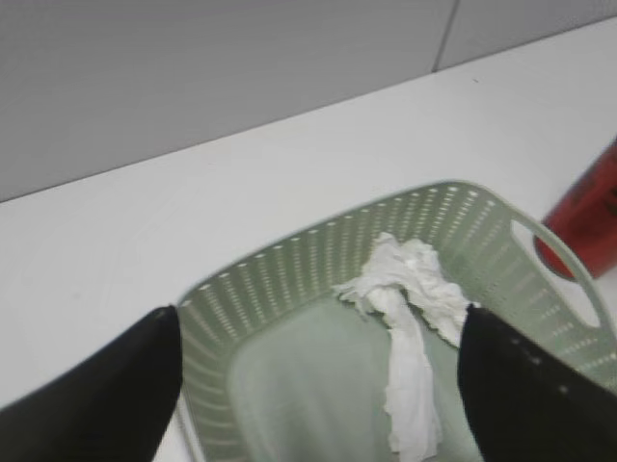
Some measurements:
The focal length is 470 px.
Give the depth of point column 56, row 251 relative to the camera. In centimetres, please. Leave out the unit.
36.1
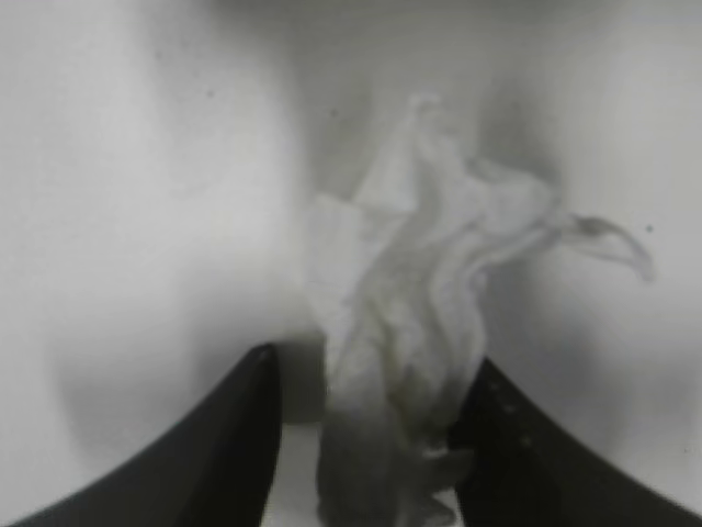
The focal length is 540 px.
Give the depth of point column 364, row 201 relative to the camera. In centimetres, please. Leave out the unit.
10.0
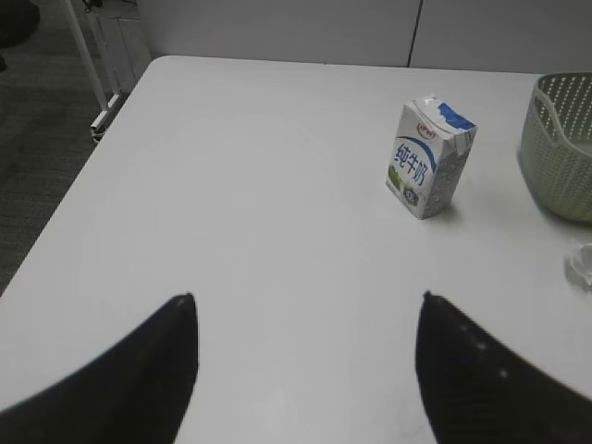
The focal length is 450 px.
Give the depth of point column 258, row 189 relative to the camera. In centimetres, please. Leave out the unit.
51.2
